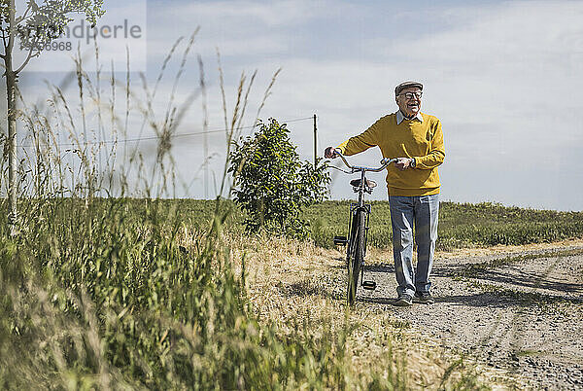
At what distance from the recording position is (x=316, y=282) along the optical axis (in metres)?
7.72

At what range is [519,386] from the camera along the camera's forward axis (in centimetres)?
412

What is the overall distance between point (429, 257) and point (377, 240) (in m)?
6.86

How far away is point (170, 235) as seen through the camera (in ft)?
13.3

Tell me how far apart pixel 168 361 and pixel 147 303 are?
68cm

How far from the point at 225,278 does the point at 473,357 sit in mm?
2300

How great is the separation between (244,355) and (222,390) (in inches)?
8.7

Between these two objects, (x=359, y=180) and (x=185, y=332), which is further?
(x=359, y=180)

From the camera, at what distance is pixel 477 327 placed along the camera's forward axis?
19.2 feet

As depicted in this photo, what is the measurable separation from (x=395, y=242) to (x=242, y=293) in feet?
10.0

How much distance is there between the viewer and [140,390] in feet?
9.37

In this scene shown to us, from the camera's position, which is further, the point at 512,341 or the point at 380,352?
the point at 512,341

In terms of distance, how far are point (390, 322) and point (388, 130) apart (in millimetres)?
2183

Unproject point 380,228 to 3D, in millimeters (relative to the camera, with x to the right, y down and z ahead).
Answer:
(2424, 887, 16453)

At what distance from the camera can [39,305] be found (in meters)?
3.37

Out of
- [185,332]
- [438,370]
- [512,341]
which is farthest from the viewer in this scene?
[512,341]

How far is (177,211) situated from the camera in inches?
156

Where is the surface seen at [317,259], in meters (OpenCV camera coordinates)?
(0.46, 1.14, 10.77)

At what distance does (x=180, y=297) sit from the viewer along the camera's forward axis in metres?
3.49

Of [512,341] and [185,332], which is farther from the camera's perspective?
[512,341]

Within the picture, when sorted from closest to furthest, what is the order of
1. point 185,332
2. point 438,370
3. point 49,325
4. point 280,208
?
1. point 185,332
2. point 49,325
3. point 438,370
4. point 280,208

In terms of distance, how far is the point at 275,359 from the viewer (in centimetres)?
329

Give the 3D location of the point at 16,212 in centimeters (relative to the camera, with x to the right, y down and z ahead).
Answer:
(-264, 16, 578)
